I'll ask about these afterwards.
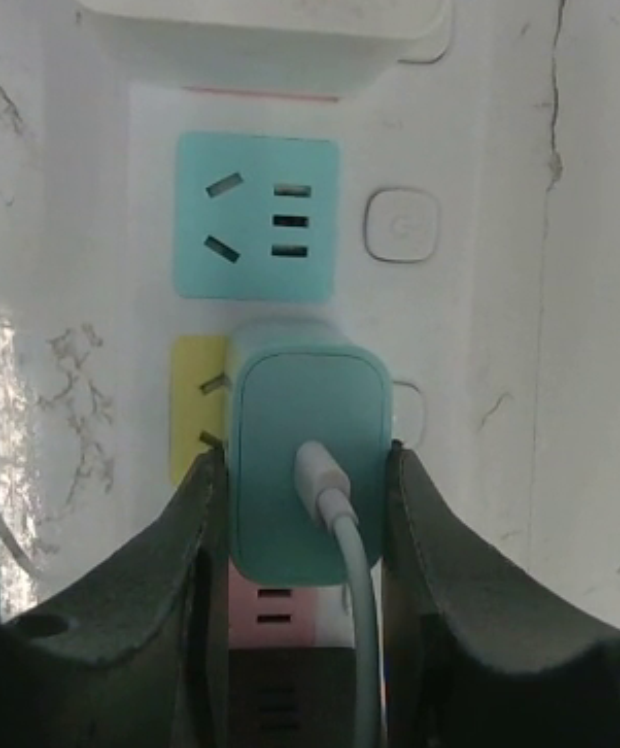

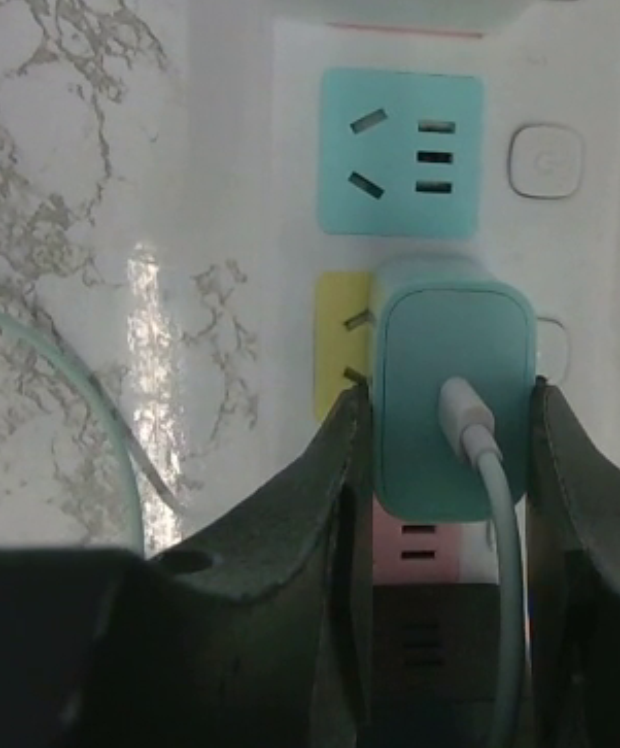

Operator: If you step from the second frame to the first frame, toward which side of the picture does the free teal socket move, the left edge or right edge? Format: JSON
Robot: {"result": "left edge"}
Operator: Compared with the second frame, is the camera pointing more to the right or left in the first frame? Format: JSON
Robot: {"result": "right"}
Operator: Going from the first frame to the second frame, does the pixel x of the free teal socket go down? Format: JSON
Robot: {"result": "no"}
